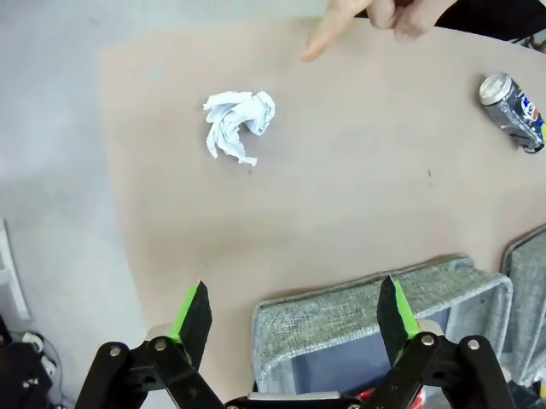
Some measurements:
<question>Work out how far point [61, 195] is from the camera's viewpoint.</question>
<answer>41.1 inches</answer>
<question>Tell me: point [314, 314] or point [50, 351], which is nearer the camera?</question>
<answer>Point [314, 314]</answer>
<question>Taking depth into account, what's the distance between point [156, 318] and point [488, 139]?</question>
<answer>17.0 inches</answer>
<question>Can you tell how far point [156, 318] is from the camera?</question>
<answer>11.1 inches</answer>
